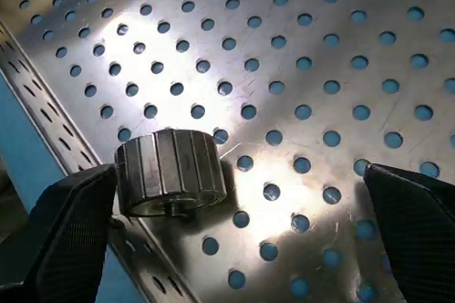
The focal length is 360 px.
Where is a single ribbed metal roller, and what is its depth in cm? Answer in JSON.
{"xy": [171, 171], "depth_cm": 10.0}
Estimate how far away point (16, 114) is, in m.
0.13
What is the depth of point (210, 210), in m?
0.12
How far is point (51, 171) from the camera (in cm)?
12.1
